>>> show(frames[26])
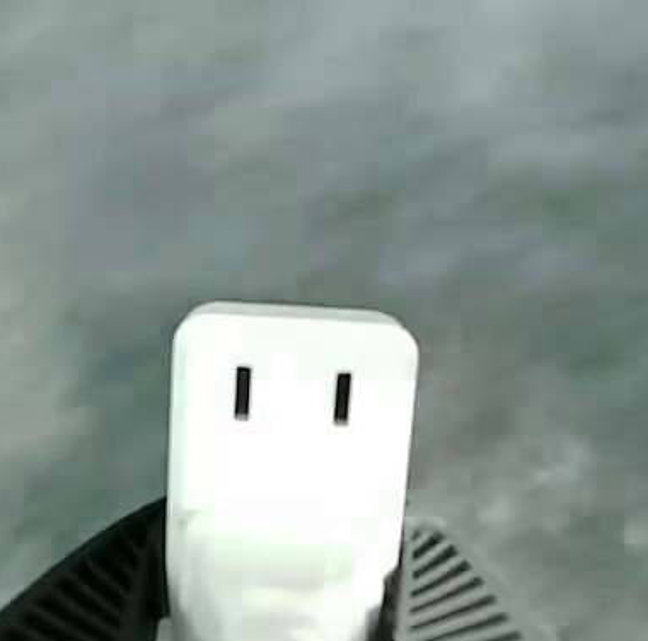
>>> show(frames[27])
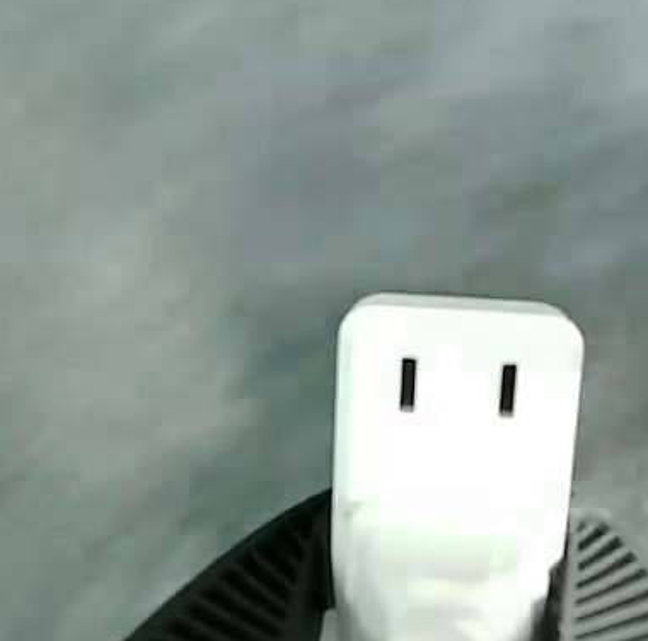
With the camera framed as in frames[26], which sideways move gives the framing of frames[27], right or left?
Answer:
Left.
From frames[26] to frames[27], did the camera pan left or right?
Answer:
Left.
